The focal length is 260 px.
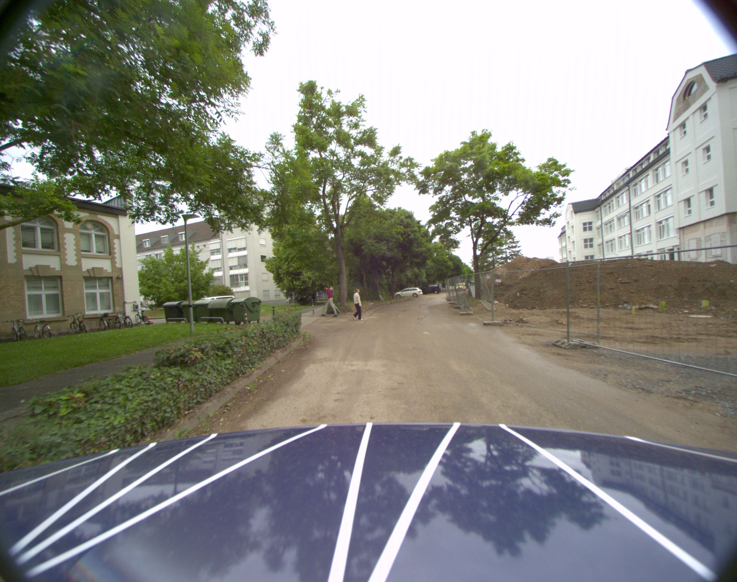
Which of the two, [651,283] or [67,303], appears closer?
[651,283]

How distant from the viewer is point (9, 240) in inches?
513

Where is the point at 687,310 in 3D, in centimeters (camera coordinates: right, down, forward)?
(1261, 65, 1028)

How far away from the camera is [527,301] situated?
15.3 metres

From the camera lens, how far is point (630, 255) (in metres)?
45.7

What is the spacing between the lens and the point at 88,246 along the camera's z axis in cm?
1598

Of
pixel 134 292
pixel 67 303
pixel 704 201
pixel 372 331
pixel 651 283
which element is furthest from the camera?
pixel 704 201

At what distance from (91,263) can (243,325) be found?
452 inches

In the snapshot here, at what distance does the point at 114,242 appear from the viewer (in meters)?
16.6

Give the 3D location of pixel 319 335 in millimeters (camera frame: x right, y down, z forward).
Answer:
(-2024, 1639, 10303)

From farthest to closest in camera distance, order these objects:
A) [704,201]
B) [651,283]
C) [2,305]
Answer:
[704,201]
[2,305]
[651,283]

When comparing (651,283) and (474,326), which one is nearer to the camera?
(474,326)

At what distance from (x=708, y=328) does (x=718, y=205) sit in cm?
2633

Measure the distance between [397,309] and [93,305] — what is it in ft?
64.9

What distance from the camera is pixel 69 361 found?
6.62 meters

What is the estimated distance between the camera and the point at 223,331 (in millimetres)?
11525

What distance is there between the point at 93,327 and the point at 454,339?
20.5m

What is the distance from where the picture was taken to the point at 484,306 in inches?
613

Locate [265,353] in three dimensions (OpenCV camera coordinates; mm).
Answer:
(-2227, 1265, 5505)

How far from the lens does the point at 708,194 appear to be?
2387 cm

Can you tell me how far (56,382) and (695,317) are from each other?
1809 centimetres

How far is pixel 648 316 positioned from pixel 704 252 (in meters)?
26.3

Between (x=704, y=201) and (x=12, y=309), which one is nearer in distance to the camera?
(x=12, y=309)
